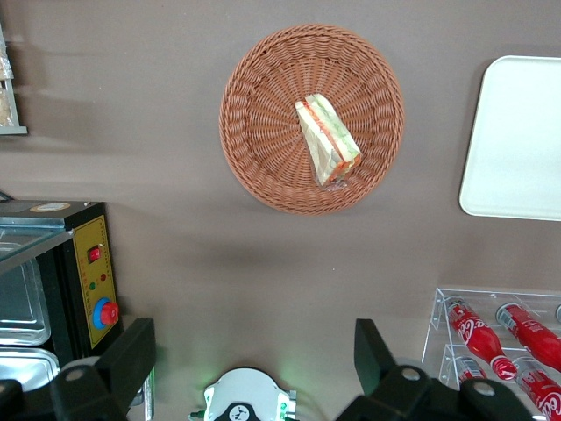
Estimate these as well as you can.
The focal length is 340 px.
Is the gripper opening of 570 mm too narrow to fit around the round reddish-brown wicker basket located at column 262, row 132? Write 1 for yes and 0 for no.
0
If you use the sandwich as a reference, is the black control box located at column 92, row 281 on the left or the right in the photo?
Left
To get the cream rectangular tray located at column 516, row 141 over to the round reddish-brown wicker basket located at column 262, row 132, would it have to go right or left in the image?
Left
Toward the sandwich, does the black control box located at column 92, row 281 need to move up or down in the image?
Up
